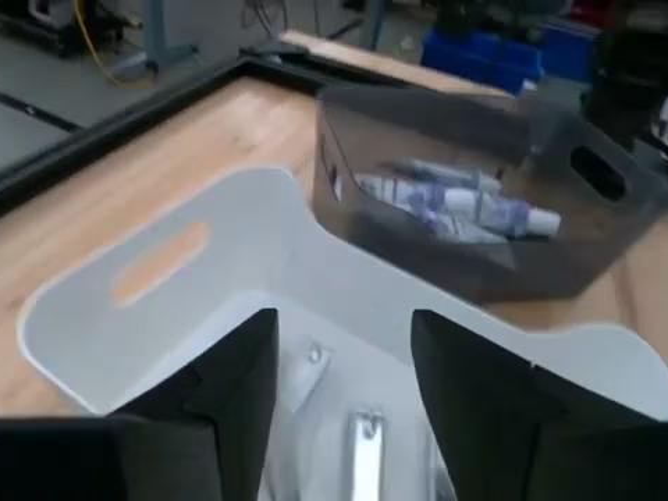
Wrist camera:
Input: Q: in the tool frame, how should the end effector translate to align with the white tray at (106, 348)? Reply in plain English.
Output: It needs 9.0 cm left and 4.0 cm down.
